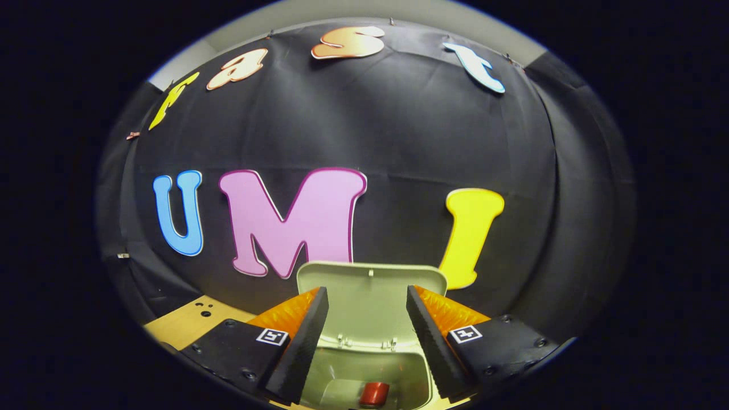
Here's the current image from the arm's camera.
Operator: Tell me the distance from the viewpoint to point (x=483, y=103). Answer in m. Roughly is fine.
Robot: I'd say 0.31 meters.
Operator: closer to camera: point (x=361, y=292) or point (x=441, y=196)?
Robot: Point (x=361, y=292) is nearer.
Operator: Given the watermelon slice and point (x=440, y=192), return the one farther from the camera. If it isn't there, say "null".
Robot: null
